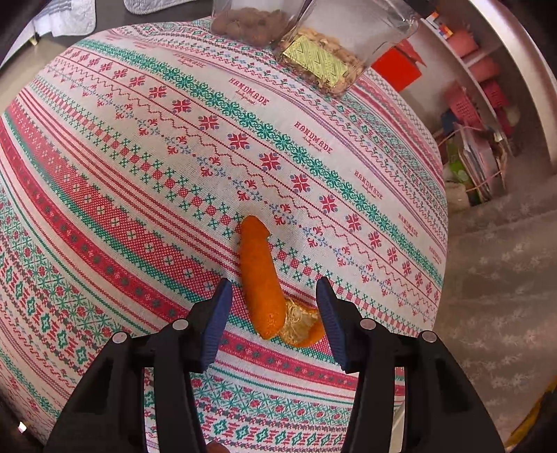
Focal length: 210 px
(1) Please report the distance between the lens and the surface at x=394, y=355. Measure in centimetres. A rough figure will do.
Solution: Approximately 6 cm.
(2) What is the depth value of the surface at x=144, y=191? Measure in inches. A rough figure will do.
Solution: Approximately 5 in.
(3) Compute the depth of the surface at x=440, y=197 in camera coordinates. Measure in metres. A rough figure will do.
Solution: Approximately 0.25 m.
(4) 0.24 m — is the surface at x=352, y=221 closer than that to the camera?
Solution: Yes.
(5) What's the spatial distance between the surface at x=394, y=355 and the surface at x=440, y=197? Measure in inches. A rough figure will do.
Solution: Approximately 12 in.
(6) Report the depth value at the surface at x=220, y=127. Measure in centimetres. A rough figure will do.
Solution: Approximately 15 cm.
